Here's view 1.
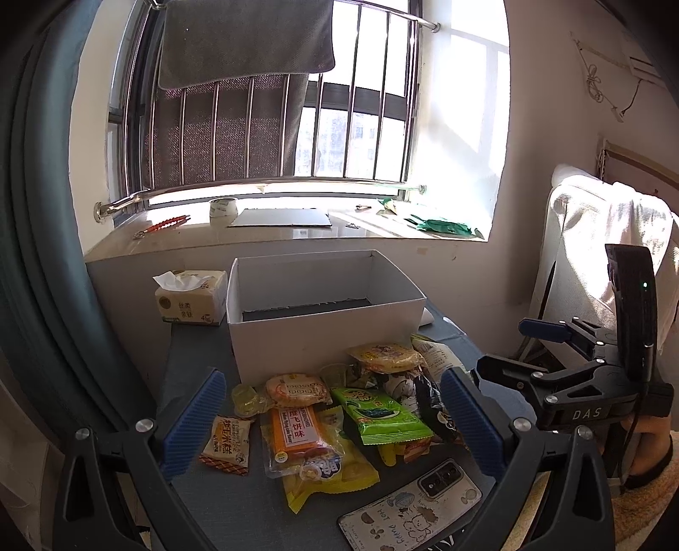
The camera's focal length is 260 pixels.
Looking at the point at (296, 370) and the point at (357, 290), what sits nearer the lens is the point at (296, 370).
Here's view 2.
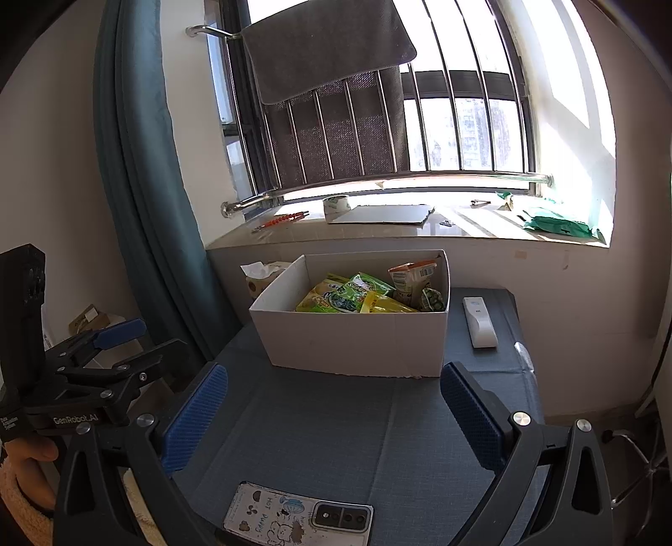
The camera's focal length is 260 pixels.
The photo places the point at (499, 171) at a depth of 0.708 meters.
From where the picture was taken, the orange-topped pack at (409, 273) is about 0.389 meters away.
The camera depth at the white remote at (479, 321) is 0.393 meters.
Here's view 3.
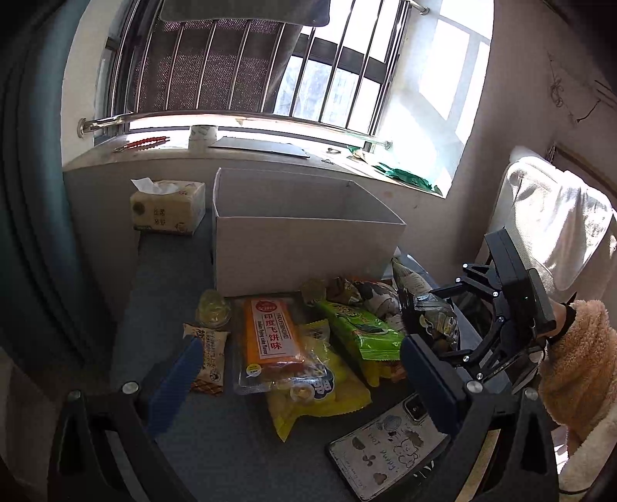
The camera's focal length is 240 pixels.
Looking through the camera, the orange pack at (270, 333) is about 0.233 meters away.
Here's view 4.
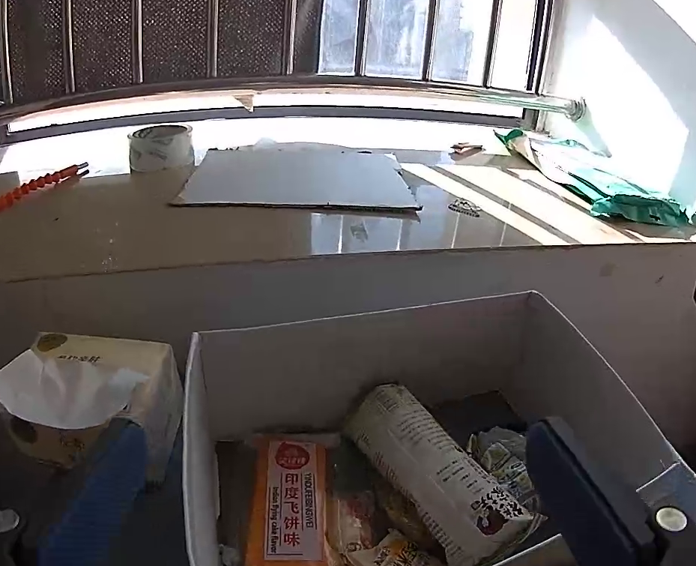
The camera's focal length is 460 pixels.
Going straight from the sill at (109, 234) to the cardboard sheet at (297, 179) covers 0.238 meters.
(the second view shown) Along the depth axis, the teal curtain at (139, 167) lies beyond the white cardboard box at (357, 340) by 0.160 meters.
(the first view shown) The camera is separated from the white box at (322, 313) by 0.323 meters.
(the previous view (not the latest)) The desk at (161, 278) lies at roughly 0.302 meters from the camera.
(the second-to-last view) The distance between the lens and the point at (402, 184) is 0.660 meters.
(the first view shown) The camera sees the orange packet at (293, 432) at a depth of 0.253 meters.
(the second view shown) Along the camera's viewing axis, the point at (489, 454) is 0.060 meters out.
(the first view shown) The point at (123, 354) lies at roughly 0.539 meters from the camera.
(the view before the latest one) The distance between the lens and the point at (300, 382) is 0.190 meters.
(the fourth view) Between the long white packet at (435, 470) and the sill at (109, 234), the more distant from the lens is the sill.
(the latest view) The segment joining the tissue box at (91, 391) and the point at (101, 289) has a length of 0.108 meters.
